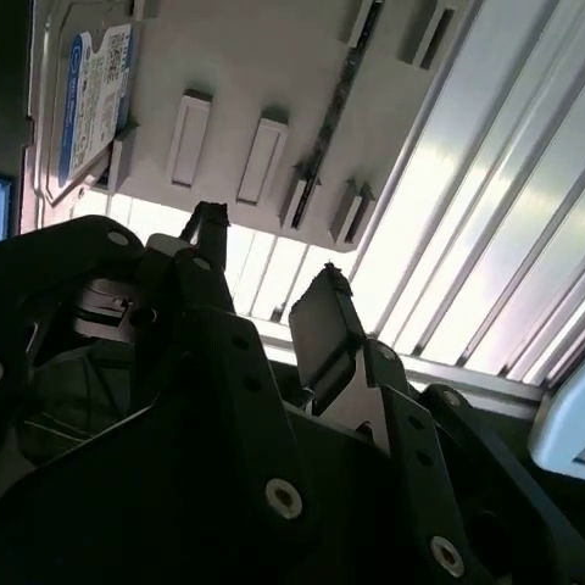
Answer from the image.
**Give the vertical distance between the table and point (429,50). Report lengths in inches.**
1.1 inches

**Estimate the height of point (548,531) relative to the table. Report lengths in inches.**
10.1 inches

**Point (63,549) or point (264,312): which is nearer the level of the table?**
point (264,312)

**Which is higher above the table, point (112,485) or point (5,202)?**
point (112,485)

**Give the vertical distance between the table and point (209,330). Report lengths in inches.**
9.4 inches

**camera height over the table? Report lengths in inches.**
12.1 inches

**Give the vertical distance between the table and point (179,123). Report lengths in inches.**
0.7 inches

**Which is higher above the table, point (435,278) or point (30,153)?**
point (30,153)

